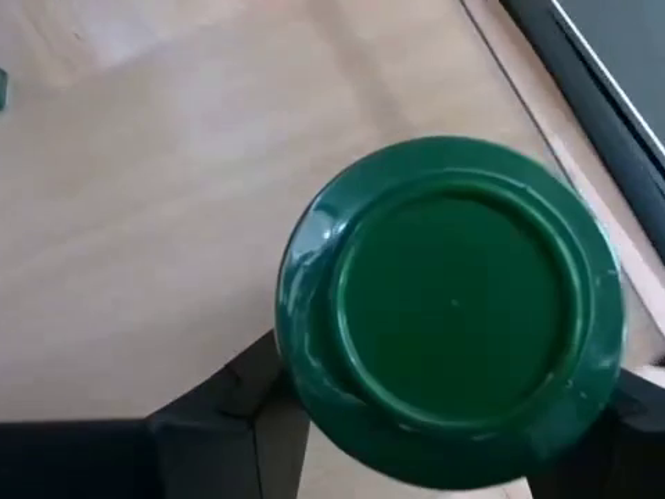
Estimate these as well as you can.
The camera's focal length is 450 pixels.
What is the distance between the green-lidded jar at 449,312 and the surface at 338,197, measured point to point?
about 2.3 cm

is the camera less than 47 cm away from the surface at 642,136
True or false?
true

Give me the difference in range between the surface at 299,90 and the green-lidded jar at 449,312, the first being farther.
about 11.3 cm

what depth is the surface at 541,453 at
about 5.9 cm

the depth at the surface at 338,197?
about 6.6 cm

